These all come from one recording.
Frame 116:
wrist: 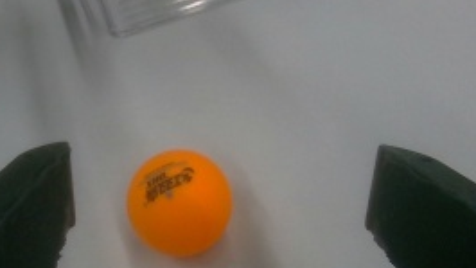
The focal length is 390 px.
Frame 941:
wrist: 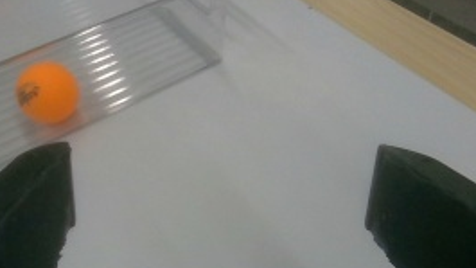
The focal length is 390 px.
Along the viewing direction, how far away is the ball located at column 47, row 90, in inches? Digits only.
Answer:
9.3
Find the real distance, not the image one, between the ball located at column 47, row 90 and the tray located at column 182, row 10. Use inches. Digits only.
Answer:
3.8
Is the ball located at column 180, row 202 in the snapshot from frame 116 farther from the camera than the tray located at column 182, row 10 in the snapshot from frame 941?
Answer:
no
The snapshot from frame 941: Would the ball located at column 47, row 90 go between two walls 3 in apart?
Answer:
yes
